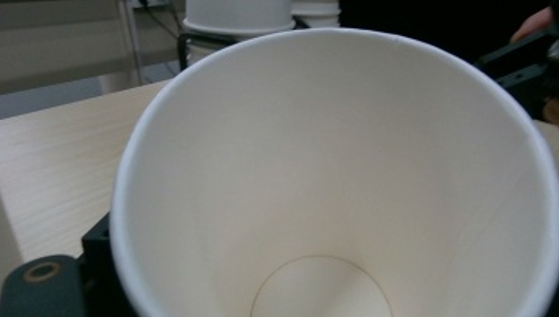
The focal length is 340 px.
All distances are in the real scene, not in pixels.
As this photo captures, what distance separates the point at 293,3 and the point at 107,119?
0.27 metres

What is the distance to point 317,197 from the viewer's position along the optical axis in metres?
0.12

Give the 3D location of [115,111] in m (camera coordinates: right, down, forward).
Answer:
(-0.216, -0.062, 0.454)

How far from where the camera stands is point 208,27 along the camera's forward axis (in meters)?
0.25

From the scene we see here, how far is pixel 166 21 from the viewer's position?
162.6 centimetres

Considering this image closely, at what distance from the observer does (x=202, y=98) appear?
83 mm

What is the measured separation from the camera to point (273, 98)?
3.75 inches

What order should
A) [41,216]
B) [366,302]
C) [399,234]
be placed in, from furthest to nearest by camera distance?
1. [41,216]
2. [366,302]
3. [399,234]

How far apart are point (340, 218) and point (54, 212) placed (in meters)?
0.26

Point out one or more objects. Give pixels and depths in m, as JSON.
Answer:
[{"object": "cup wall", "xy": [331, 169], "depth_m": 0.110}]

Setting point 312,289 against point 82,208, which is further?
point 82,208

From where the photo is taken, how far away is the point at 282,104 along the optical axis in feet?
0.32

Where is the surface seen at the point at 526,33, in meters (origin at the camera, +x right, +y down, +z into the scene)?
(0.152, -0.077, 0.206)

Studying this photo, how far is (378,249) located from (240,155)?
6.4 centimetres

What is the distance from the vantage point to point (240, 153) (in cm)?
9.7

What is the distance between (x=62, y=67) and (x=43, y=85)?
4.33 inches

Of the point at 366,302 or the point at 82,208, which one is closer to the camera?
the point at 366,302

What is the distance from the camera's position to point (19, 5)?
1301mm
